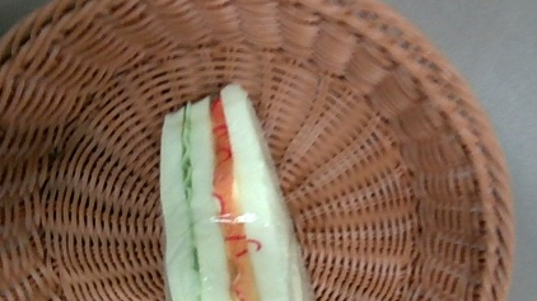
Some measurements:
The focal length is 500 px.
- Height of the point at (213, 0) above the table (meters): 0.04
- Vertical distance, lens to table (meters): 0.29
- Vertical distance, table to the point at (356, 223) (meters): 0.02
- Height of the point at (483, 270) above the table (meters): 0.06
